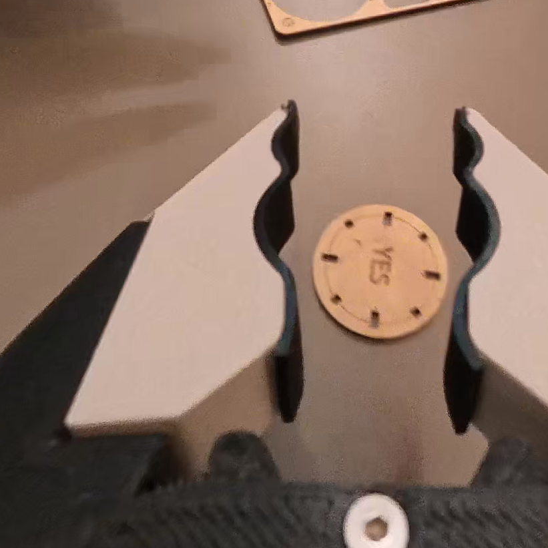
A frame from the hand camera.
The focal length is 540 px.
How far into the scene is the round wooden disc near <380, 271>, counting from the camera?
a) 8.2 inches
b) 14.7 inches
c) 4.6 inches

a

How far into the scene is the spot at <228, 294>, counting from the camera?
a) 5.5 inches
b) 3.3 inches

b

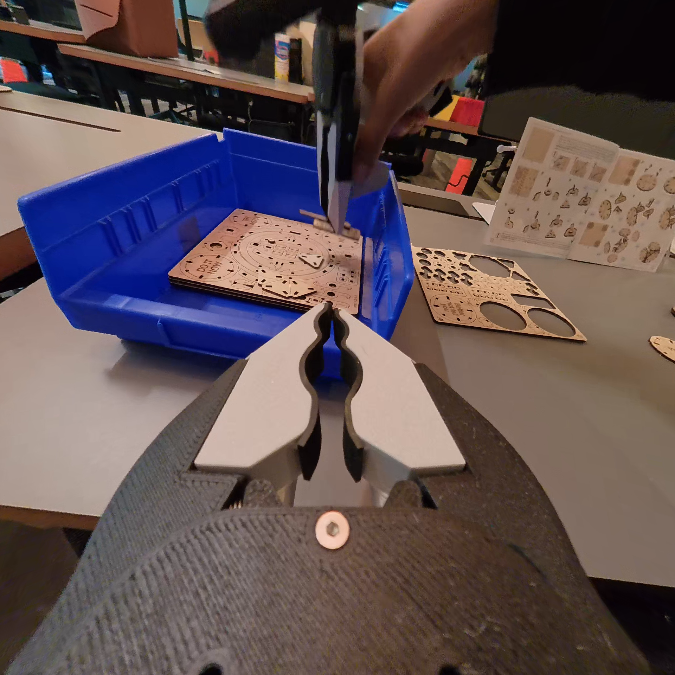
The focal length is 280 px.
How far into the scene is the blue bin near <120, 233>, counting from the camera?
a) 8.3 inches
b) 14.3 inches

a

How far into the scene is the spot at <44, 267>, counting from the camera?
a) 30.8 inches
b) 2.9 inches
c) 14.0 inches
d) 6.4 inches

d

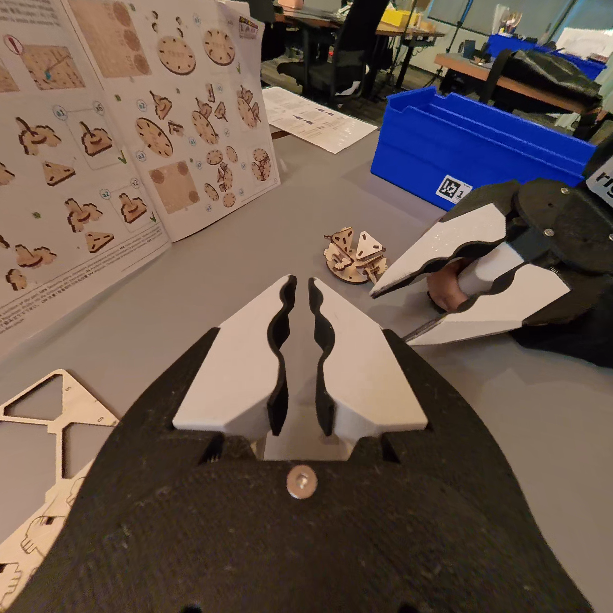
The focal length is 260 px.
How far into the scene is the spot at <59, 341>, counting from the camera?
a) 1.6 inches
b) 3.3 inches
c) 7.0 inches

c

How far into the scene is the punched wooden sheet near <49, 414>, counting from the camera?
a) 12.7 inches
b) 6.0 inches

b

